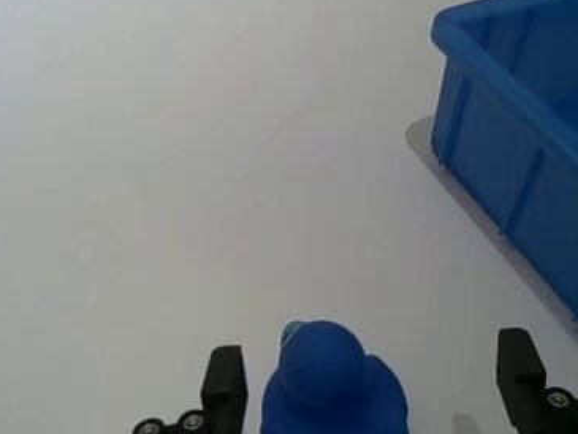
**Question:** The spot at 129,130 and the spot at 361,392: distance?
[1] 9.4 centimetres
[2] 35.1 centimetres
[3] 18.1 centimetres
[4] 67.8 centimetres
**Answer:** [3]

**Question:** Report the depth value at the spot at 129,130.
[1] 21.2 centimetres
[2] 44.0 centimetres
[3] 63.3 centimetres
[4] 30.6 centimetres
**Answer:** [4]

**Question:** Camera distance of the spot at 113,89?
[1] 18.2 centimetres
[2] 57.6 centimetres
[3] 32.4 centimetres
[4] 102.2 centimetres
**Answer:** [3]

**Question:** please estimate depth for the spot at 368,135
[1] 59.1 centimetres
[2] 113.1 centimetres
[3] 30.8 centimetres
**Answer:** [3]

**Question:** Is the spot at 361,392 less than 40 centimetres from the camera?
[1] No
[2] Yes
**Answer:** [2]

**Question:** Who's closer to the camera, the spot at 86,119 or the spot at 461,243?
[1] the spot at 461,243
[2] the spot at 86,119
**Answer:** [1]

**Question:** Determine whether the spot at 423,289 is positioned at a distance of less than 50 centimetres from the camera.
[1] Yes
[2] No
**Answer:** [1]

